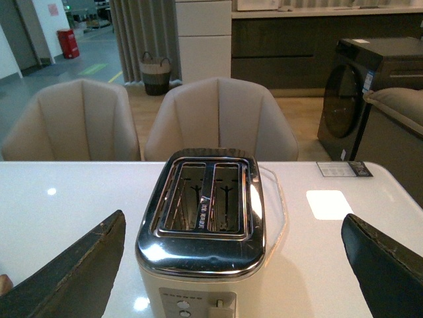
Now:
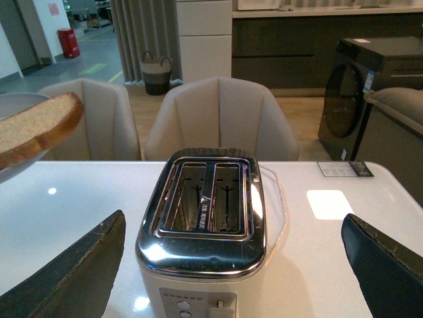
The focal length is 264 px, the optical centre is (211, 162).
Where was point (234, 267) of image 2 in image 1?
[234, 267]
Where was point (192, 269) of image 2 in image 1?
[191, 269]
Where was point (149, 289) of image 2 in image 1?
[148, 289]
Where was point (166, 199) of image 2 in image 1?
[165, 199]
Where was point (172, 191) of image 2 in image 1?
[171, 191]
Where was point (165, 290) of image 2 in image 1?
[165, 290]
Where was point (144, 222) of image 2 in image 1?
[144, 222]
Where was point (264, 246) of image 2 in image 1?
[263, 245]
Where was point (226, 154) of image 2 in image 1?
[225, 154]
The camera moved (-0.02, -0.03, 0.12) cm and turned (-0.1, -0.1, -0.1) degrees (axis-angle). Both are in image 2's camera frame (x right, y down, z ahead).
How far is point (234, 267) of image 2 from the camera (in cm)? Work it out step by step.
Match in image 1: (234, 267)
Lens distortion: small
Corrected for the turn = (234, 267) rotated by (0.1, 0.1, 0.1) degrees = (234, 267)
Shift in x = 234 - 234 = 0 px, too small to triangulate
Depth by eye ≈ 26.3 cm
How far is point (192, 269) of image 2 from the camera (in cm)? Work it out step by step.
Match in image 1: (191, 269)
Lens distortion: small
Corrected for the turn = (191, 269) rotated by (0.1, 0.1, 0.1) degrees = (191, 268)
Shift in x = 191 - 192 = -1 px, too small to triangulate
Depth by eye ≈ 26.3 cm
